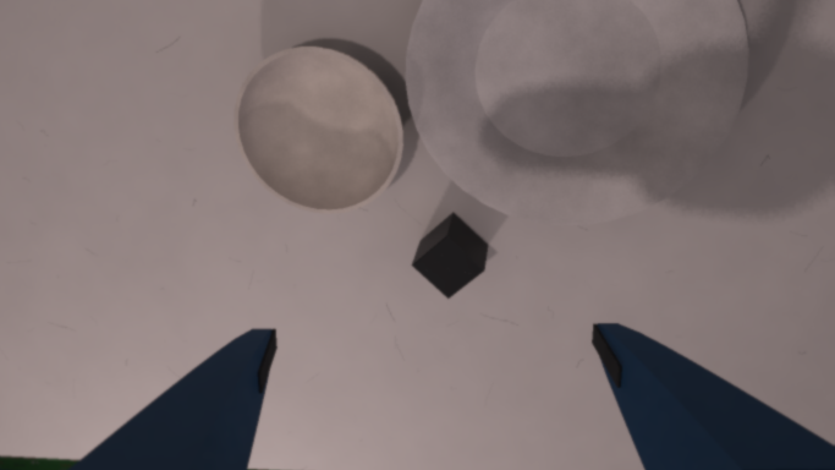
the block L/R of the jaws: right
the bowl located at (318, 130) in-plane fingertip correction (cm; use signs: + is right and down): -6, 0
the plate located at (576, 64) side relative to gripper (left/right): right
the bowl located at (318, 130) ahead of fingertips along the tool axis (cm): 25
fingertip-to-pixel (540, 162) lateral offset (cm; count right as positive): 8
